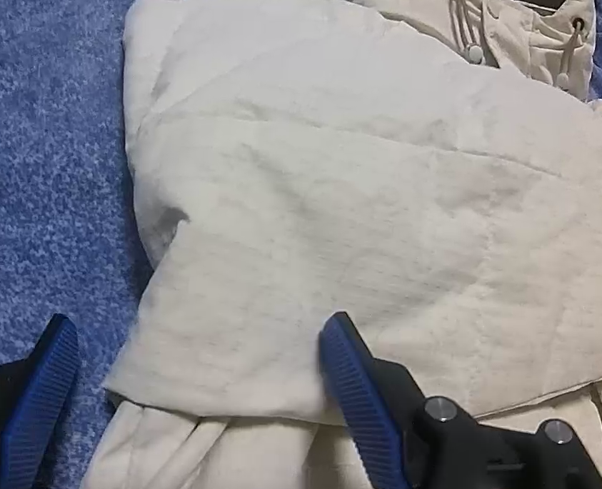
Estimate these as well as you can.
[INFO] the cream hooded jacket at (385, 189) / point (154, 19) distance: 6 inches.
[INFO] point (339, 457) depth: 5 inches.
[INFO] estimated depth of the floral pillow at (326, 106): Not in this picture.
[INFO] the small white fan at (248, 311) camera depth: Not in frame.
